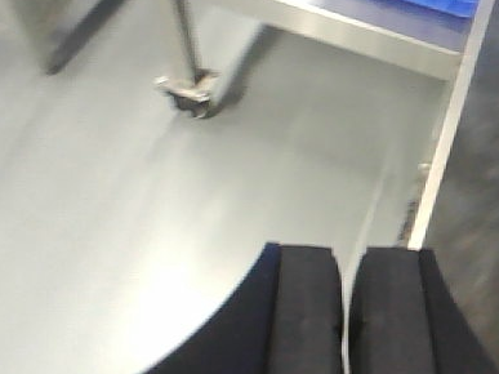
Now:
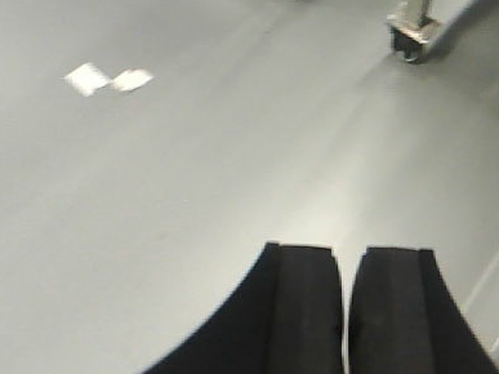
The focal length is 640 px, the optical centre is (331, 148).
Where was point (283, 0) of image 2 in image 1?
[41, 81]
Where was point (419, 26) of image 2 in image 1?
[194, 82]
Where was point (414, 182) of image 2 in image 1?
[231, 253]
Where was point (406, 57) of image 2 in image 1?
[194, 115]
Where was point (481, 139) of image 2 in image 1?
[294, 183]
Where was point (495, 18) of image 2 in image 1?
[283, 44]
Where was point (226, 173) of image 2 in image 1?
[9, 310]
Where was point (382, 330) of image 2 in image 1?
on the gripper
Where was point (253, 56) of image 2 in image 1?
[17, 157]
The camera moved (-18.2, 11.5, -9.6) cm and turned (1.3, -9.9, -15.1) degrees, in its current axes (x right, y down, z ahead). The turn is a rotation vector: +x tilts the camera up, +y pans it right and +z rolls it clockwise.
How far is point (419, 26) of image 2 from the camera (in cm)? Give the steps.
Match in image 1: (194, 82)
Lens distortion: small
Without the rotation = (194, 82) rotated by (-1.3, 9.9, 15.1) degrees = (325, 79)
Disparity in x = 325 - 419 = -94 px
Pixels from centre = 325 - 331 = -6 px
Depth = (focal length * move right - pixels from centre * move ahead) / disparity = (640 * (-18.2) - (-6) * (-9.6)) / (-94) = (-11648 - 57.6) / (-94) = -11705.6 / (-94) = 124.5 cm
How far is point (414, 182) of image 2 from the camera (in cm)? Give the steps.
Match in image 1: (231, 253)
Lens distortion: small
Without the rotation = (231, 253) rotated by (-1.3, 9.9, 15.1) degrees = (316, 251)
Disparity in x = 316 - 414 = -98 px
Pixels from centre = 316 - 331 = -15 px
Depth = (focal length * move right - pixels from centre * move ahead) / disparity = (640 * (-18.2) - (-15) * (-9.6)) / (-98) = (-11648 - 144) / (-98) = -11792 / (-98) = 120.3 cm
